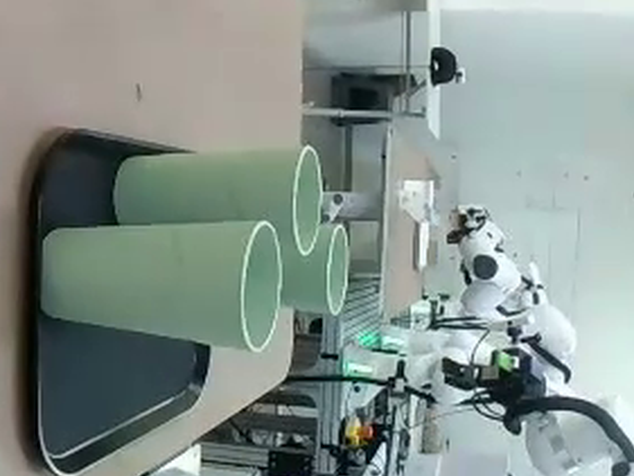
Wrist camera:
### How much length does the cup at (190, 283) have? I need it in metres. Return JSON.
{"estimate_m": 0.17}

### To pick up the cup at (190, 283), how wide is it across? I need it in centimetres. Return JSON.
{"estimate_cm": 7}

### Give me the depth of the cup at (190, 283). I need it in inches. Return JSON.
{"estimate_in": 20}

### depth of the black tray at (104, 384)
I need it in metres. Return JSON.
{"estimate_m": 0.68}

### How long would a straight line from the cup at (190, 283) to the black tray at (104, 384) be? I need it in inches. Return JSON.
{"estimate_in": 8}

